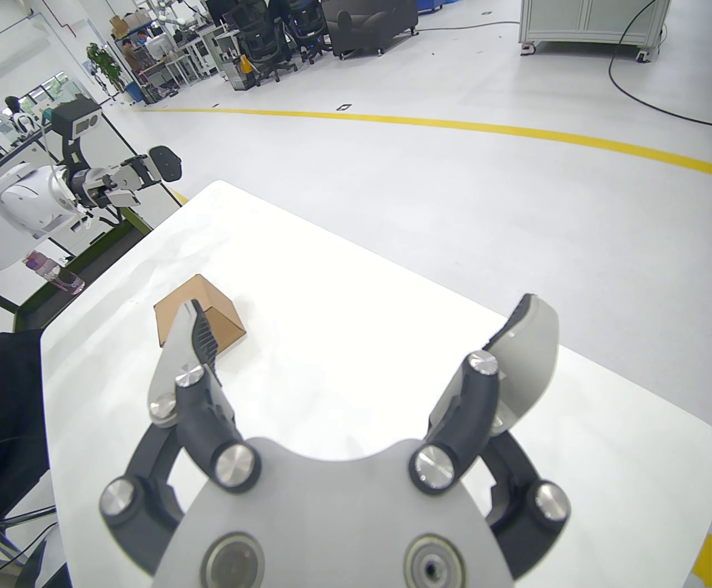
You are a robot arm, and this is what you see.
In three-dimensional space, how far apart are the surface at 628,294 and the surface at 173,83? Report lengths in m.
4.69
So how far away from us is the surface at 209,36 in this picture? Report lengths in m.
2.45
How far is the surface at 352,131 from me, looking through this camera? Report lengths in m.
1.92
Which of the surface at 628,294 and the surface at 428,377 is at the front, depth-wise?
surface at 428,377
Camera distance of the surface at 173,83? Report lengths in m.
3.19
Give me the difference in range between the surface at 365,165 and the surface at 602,249, the first being farther. Report lengths in m.
0.70
